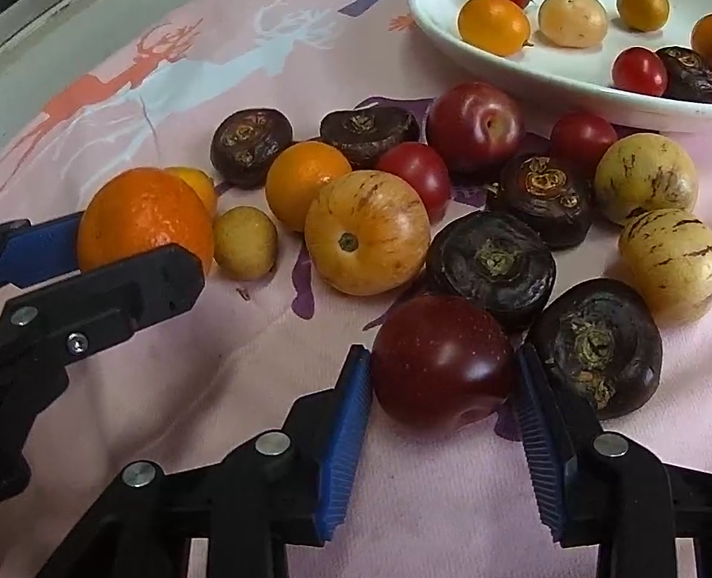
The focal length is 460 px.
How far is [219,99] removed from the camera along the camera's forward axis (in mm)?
264

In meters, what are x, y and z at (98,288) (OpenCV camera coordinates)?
(-0.059, 0.001, 0.093)

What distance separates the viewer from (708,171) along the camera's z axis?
16.4cm

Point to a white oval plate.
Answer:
(442, 14)

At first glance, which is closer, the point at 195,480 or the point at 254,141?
the point at 195,480

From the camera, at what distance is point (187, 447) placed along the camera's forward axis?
0.474 feet

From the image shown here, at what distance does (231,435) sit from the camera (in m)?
0.14

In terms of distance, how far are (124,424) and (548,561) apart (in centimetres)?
14.7

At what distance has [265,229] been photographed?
0.564ft

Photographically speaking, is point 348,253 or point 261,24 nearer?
point 348,253

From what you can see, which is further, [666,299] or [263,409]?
[263,409]

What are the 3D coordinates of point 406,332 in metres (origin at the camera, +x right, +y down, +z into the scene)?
(0.013, 0.011, 0.119)

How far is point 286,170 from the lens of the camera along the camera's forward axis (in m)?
0.17

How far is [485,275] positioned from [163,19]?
444mm

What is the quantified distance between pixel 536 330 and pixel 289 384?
0.268 ft

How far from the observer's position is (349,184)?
0.475 feet

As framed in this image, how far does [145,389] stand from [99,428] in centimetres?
2.6

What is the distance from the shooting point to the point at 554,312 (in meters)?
0.13

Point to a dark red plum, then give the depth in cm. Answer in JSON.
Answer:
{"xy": [443, 368], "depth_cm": 11.1}
